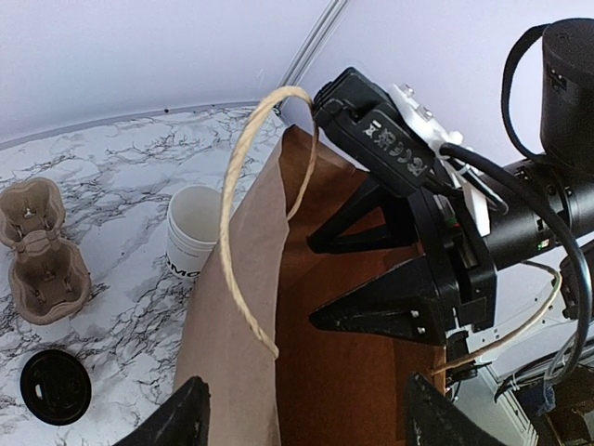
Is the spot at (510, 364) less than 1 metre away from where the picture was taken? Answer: yes
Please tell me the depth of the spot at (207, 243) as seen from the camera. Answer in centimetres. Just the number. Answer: 34.1
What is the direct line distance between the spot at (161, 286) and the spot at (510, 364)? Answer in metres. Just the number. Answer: 0.823
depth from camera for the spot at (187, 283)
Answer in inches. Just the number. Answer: 17.1
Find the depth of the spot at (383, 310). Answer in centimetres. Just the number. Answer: 14.4
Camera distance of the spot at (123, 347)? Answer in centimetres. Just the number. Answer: 33.8
